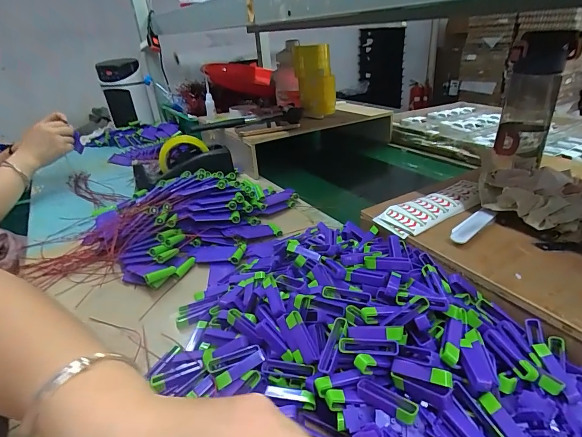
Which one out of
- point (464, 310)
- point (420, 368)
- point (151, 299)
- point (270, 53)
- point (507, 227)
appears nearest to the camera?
point (420, 368)

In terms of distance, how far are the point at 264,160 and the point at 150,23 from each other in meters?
0.655

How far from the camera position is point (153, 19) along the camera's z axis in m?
1.050

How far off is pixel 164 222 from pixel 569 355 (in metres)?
0.500

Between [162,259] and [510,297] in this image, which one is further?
[162,259]

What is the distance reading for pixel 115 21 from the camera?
1.211m

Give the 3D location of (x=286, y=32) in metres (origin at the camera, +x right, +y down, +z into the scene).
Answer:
(-0.010, -0.588, 1.085)

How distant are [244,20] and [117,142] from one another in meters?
0.618

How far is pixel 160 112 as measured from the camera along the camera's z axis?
1162mm

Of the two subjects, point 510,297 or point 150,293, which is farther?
point 150,293

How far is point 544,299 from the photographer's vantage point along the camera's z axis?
0.291m

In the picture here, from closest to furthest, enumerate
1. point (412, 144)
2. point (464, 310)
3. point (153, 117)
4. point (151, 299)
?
point (464, 310) < point (151, 299) < point (412, 144) < point (153, 117)

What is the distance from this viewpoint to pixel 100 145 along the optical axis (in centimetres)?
106.0

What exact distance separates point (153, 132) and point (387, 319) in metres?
1.007

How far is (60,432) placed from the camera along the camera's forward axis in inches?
7.13

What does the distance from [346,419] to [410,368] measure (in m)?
0.059

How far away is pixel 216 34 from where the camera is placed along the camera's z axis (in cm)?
213.2

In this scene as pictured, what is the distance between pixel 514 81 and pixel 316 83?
0.507m

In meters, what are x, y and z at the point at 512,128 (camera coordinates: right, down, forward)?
(0.365, -0.148, 0.530)

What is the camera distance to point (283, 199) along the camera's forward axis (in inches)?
24.72

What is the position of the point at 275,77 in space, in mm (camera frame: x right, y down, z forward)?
(-40, -394, 960)

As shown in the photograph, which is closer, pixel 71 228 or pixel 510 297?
pixel 510 297

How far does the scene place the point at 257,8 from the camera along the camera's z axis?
574 millimetres
